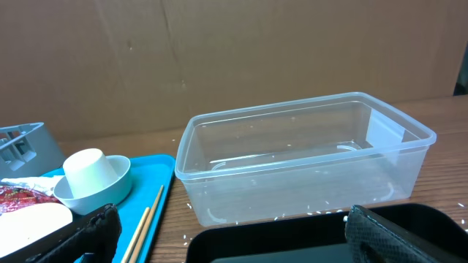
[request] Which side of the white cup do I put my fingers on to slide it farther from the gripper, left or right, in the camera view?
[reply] Right.
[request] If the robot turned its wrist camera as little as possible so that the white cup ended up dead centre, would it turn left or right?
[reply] Left.
